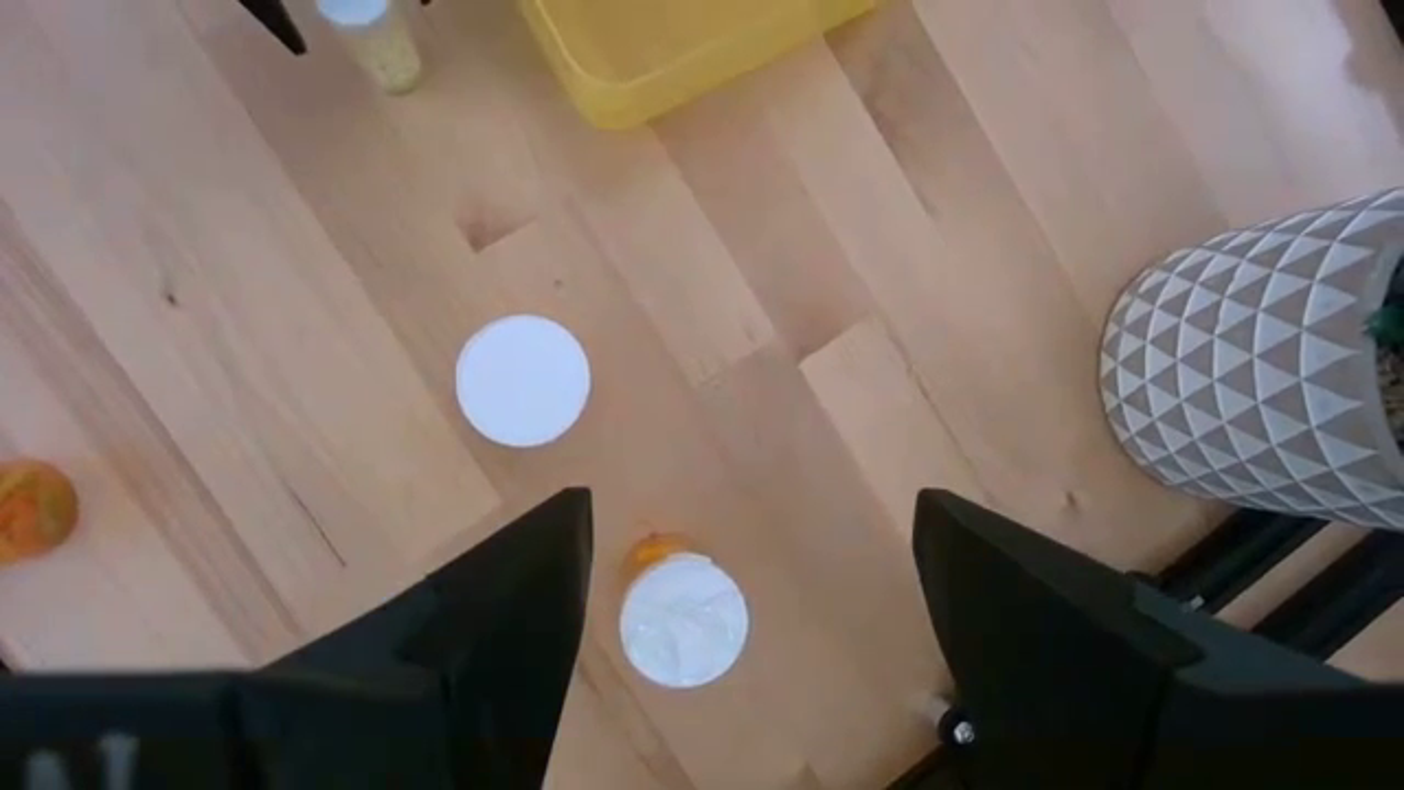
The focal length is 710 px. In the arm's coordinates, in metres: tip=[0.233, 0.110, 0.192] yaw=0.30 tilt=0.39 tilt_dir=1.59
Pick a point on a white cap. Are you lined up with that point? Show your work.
White cap: at (685, 617)
Going straight down, the gripper lands at: (672, 444)
Offset right in the image ≈ 0.000 m
Offset up in the image ≈ -0.058 m
Image right, in the arm's axes = (cos(yaw), sin(yaw)) = (cos(0.30), sin(0.30)) = (0.955, 0.296)
Image up, in the arm's axes = (-sin(yaw), cos(yaw)) = (-0.296, 0.955)
Move = offset right · image right + offset up · image up = 0.000 · (0.955, 0.296) + (-0.058) · (-0.296, 0.955) = (0.017, -0.055) m
Goal = tip + move = (0.233, 0.110) + (0.017, -0.055) = (0.250, 0.055) m
Distance to move = √(0.017² + (-0.055)²) = 0.058 m
Lined up (within 0.02 m)? 0.058 ≥ 0.02, so no
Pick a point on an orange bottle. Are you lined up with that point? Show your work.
Orange bottle: at (36, 486)
Going straight down, the gripper lands at: (672, 444)
Offset right in the image ≈ -0.237 m
Offset up in the image ≈ -0.015 m
Image right, in the arm's axes = (cos(yaw), sin(yaw)) = (cos(0.30), sin(0.30)) = (0.955, 0.296)
Image up, in the arm's axes = (-sin(yaw), cos(yaw)) = (-0.296, 0.955)
Move = offset right · image right + offset up · image up = -0.237 · (0.955, 0.296) + (-0.015) · (-0.296, 0.955) = (-0.222, -0.084) m
Goal = tip + move = (0.233, 0.110) + (-0.222, -0.084) = (0.011, 0.026) m
Distance to move = √((-0.222)² + (-0.084)²) = 0.237 m
Lined up (within 0.02 m)? 0.237 ≥ 0.02, so no
